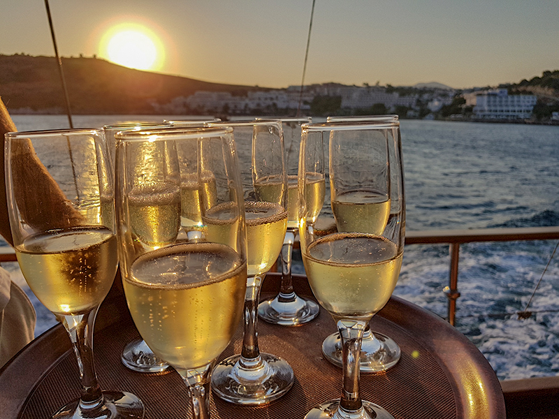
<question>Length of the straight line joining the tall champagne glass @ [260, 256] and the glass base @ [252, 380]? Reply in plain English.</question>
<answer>From the tall champagne glass @ [260, 256] to the glass base @ [252, 380] it is 79 mm.</answer>
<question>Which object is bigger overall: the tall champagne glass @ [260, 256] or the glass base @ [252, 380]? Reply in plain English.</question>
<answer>By real-world size, the winner out of the tall champagne glass @ [260, 256] and the glass base @ [252, 380] is the tall champagne glass.</answer>
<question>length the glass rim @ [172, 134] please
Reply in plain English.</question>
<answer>Tip to tip, the glass rim @ [172, 134] measures about 51 mm.</answer>
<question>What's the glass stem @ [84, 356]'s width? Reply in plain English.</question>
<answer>To grasp the glass stem @ [84, 356], the gripper must open about 10 mm.</answer>
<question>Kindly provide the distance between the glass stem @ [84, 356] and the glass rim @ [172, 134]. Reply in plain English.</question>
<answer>The glass stem @ [84, 356] and the glass rim @ [172, 134] are 160 mm apart.</answer>
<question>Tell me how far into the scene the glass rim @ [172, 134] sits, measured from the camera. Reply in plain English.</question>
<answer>Relative to the camera, the glass rim @ [172, 134] sits at a depth of 230 mm.</answer>
